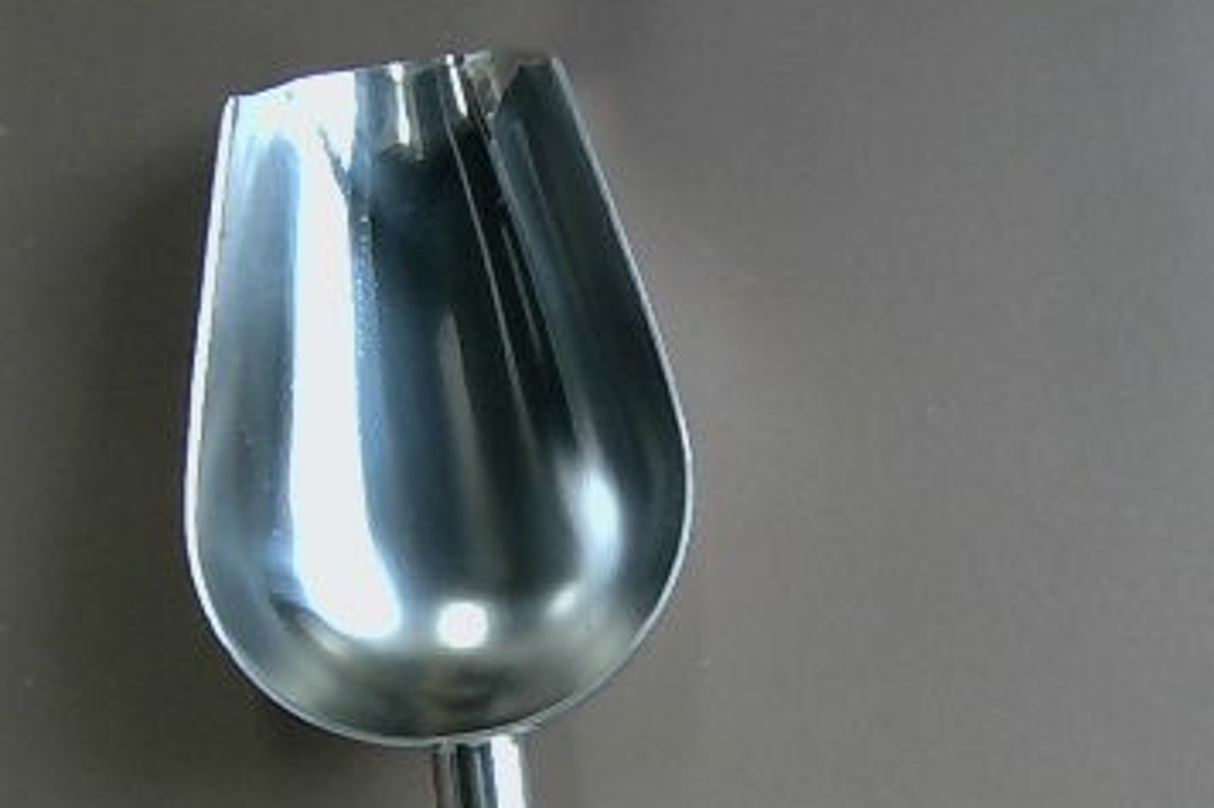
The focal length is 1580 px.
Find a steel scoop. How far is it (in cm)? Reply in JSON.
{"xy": [438, 485], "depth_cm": 31.3}
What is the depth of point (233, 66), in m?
0.338
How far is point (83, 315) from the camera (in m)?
0.340
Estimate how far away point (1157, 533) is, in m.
0.338
